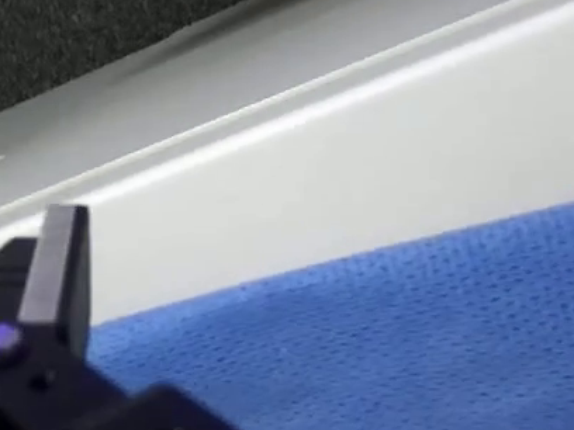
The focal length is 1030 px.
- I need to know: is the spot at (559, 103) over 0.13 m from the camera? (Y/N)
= Y
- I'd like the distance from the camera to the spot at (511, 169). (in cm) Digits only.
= 29
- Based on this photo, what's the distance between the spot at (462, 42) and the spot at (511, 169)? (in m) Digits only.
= 0.04
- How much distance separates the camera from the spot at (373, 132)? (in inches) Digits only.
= 12
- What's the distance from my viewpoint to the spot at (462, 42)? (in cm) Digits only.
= 29
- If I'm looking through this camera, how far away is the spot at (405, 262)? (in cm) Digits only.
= 30
